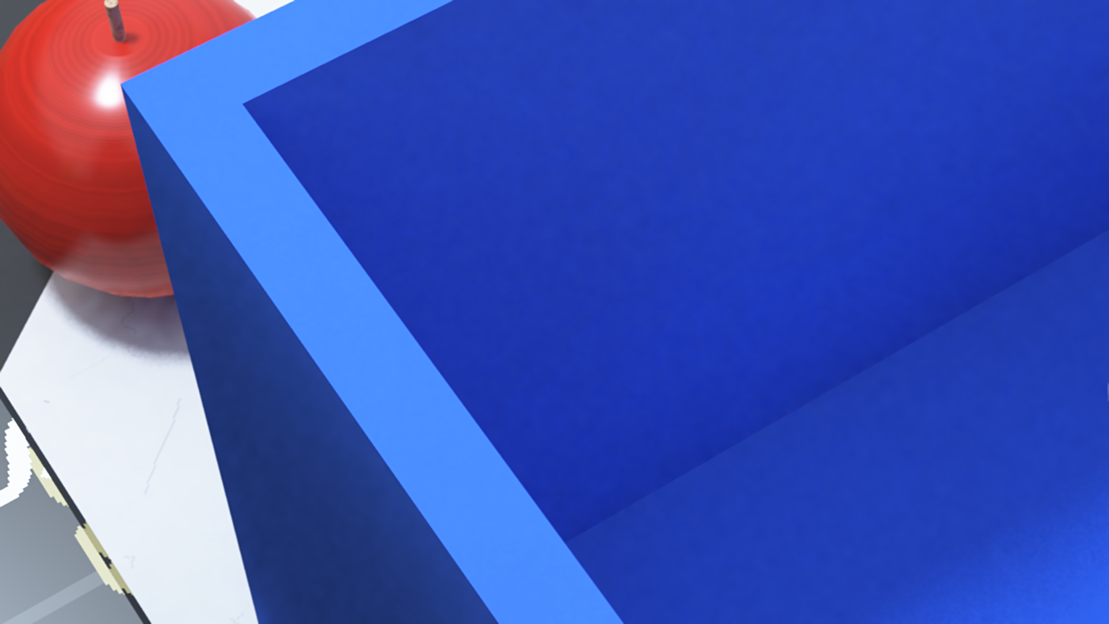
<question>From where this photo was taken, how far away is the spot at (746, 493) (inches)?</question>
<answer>18.6 in</answer>
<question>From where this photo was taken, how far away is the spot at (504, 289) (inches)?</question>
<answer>15.2 in</answer>
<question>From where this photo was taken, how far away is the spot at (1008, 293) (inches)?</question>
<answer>19.6 in</answer>
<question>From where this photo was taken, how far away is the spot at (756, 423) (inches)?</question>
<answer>18.8 in</answer>
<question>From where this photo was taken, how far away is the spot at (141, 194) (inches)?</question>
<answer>18.1 in</answer>
